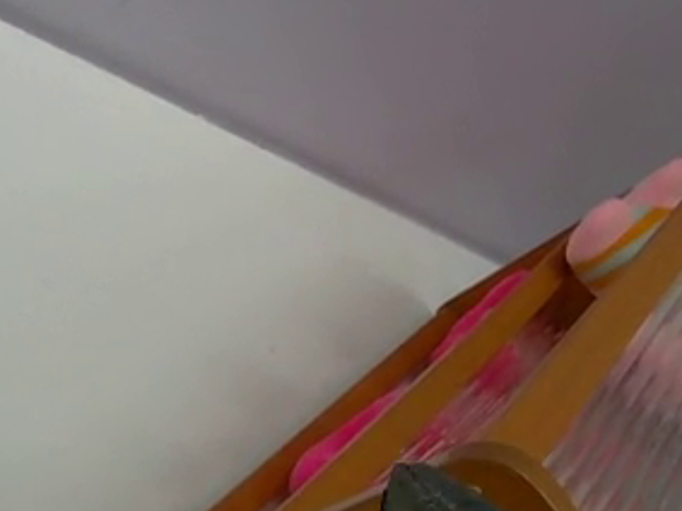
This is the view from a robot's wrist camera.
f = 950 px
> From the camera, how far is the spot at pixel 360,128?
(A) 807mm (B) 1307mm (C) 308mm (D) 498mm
(A)
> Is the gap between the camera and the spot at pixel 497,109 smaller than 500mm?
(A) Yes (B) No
(B)
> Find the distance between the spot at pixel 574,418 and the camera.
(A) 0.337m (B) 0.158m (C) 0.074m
(A)
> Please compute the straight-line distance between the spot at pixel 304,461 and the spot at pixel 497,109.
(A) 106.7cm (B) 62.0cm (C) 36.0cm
(C)
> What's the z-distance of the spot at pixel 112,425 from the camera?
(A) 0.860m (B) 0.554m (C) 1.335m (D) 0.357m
(B)
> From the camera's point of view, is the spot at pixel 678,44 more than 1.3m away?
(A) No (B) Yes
(A)
